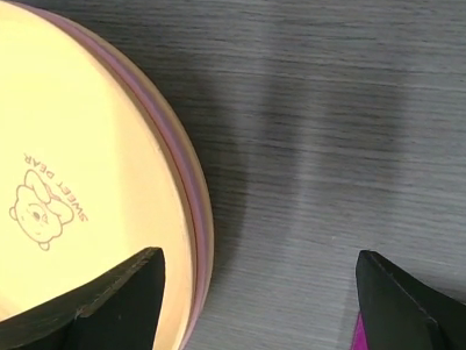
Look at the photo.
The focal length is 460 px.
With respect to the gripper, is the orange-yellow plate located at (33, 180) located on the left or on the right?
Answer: Left.
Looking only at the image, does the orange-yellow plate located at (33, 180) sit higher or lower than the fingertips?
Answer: Higher.
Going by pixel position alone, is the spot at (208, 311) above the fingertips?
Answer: No.
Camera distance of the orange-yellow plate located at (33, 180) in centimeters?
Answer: 23.1 centimetres.
